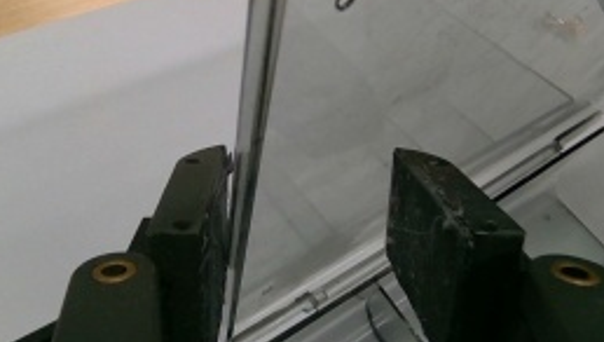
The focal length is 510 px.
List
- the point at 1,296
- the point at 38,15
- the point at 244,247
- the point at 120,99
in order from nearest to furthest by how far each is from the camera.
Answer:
the point at 244,247 → the point at 1,296 → the point at 120,99 → the point at 38,15

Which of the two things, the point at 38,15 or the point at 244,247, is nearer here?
the point at 244,247

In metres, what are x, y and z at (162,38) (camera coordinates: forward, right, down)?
(0.259, -0.072, -0.069)

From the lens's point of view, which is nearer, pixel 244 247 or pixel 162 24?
pixel 244 247

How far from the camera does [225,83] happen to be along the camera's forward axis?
24.9 centimetres

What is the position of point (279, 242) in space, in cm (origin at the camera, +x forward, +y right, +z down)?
(10.7, -0.5, 1.5)

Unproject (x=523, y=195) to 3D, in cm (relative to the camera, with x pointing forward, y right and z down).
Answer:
(24.2, 10.1, 1.1)

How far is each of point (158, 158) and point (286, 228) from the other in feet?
0.418

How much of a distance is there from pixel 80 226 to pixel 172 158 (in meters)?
0.049

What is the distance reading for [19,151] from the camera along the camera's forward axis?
20.4cm

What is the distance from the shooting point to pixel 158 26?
26.4 cm

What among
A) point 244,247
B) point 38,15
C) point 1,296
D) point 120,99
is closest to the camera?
point 244,247

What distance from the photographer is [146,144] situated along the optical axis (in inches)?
8.61

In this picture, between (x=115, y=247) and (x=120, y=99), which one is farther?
(x=120, y=99)

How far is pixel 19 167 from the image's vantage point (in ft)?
0.652

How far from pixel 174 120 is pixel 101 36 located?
0.067 meters

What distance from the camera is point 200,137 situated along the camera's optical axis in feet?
0.748

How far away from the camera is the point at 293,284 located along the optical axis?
0.131 metres

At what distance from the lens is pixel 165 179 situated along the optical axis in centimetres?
21.1

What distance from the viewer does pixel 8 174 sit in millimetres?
196

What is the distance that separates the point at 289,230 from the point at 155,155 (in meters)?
0.128

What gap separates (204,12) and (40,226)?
14.9cm

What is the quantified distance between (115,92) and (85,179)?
0.165 feet
